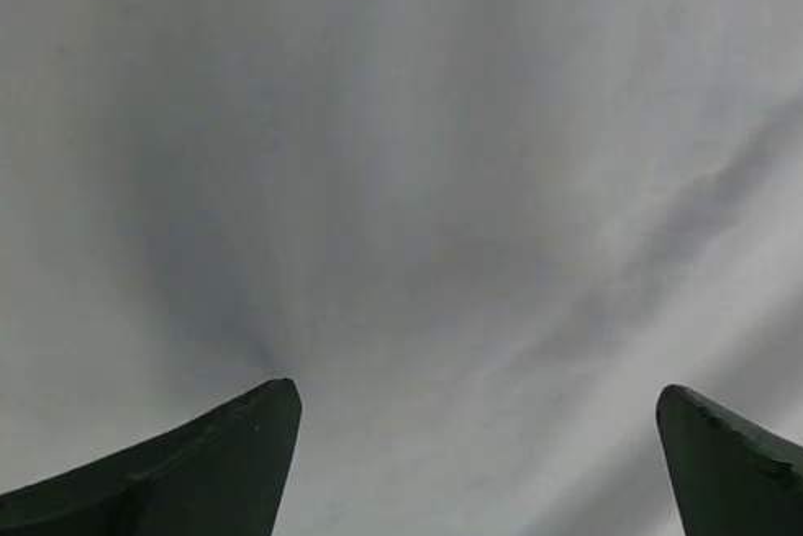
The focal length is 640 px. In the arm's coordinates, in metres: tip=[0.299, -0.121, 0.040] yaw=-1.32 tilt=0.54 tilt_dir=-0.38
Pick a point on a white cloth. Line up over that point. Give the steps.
White cloth: pixel (485, 179)
Where the gripper would land: (445, 352)
Error right in the picture ~ 0.011 m
Error up in the picture ~ 0.046 m
Picture right, in the arm's axes = (cos(yaw), sin(yaw)) = (cos(-1.32), sin(-1.32)) = (0.248, -0.969)
Picture up, in the arm's axes = (-sin(yaw), cos(yaw)) = (0.969, 0.248)
Move = error right * picture right + error up * picture up = 0.011 * (0.248, -0.969) + 0.046 * (0.969, 0.248) = (0.047, 0.001) m
Goal = tip + move = (0.299, -0.121) + (0.047, 0.001) = (0.346, -0.120) m
Distance to move = sqrt(0.047**2 + 0.001**2) = 0.047 m
Already lined up (within 0.02 m)? 0.047 >= 0.02, so no
